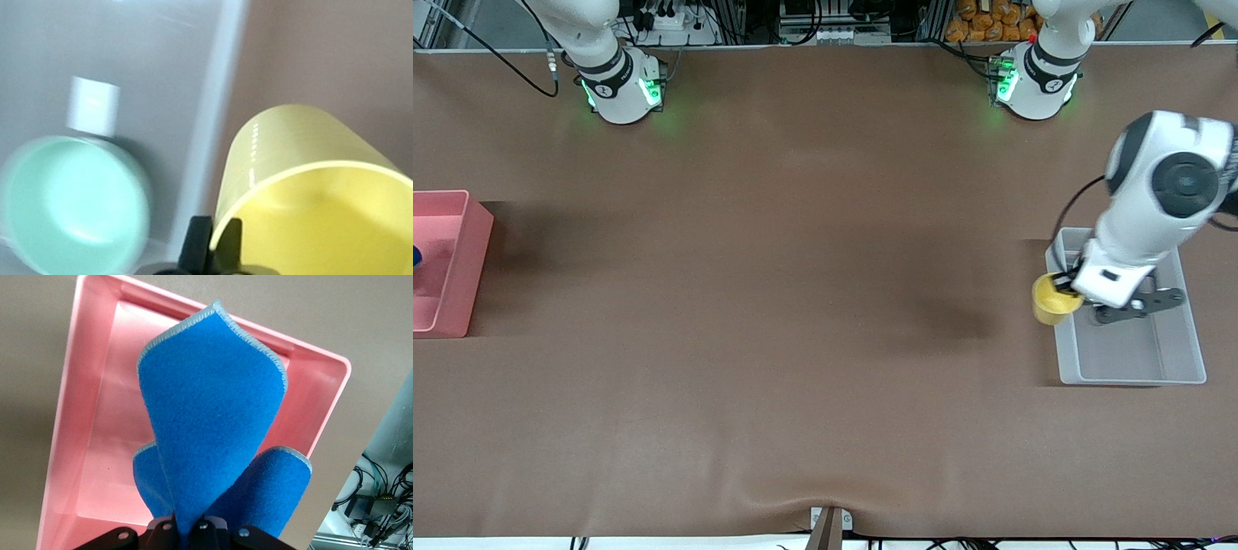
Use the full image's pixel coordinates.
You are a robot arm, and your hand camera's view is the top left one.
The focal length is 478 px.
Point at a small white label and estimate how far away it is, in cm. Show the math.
Pixel: (94, 105)
Endpoints: (89, 132), (96, 81)
Size in pixels = sqrt((96 - 89)^2 + (132 - 81)^2) = 51 px
Physical size ≈ 4.5 cm
Depth = focal length * physical size / size in pixels = 478 * 4.5 / 51 = 42.2 cm
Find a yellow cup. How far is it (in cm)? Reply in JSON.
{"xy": [340, 225], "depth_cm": 21.1}
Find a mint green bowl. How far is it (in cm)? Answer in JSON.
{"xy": [75, 206], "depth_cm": 41.9}
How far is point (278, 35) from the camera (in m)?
0.380
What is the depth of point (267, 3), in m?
0.379
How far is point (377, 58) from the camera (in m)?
0.372
